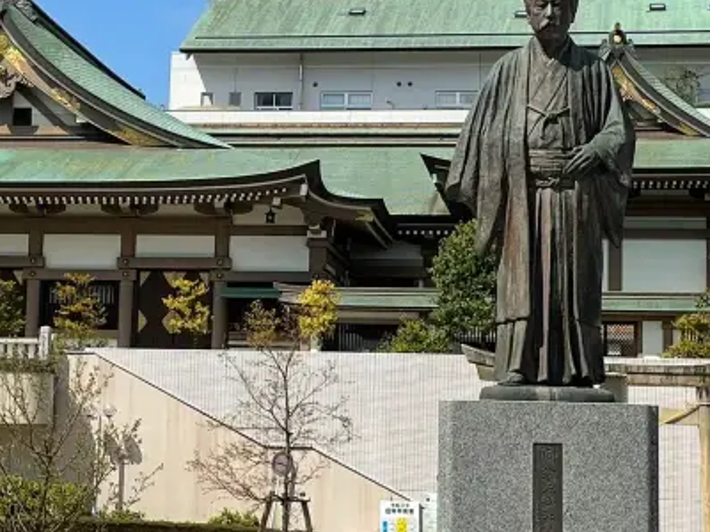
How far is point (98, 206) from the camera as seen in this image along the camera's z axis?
1128 inches

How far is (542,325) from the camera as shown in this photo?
9.67 metres

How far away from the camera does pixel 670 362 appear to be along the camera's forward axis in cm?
1836

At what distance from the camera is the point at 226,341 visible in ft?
92.1

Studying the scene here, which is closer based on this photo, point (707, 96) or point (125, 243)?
point (125, 243)

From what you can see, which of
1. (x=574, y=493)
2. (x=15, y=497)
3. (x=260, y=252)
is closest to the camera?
(x=574, y=493)

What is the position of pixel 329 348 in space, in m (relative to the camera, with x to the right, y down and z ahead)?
(-0.52, 1.63, 27.70)

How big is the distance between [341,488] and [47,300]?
8846 millimetres

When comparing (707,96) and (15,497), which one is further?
(707,96)

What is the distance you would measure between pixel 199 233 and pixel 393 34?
2266 cm

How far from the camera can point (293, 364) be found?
24.8m

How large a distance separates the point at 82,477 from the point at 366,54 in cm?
2968

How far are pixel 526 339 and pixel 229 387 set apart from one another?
16079mm

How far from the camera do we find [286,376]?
2364 cm

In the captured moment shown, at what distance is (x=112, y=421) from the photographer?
82.8 ft

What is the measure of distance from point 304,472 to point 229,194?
603cm

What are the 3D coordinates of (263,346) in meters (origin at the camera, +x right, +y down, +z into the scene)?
(-1.67, 1.47, 25.46)

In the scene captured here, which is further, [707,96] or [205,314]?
[707,96]

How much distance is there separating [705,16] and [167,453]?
32.1 meters

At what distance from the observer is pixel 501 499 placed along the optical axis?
30.3 feet

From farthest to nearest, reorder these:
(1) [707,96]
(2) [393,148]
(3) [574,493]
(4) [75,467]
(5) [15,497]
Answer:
(1) [707,96] > (2) [393,148] > (4) [75,467] > (5) [15,497] > (3) [574,493]

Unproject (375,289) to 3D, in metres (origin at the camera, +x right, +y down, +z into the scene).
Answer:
(0.41, 0.49, 28.95)

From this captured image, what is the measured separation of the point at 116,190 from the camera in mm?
27519
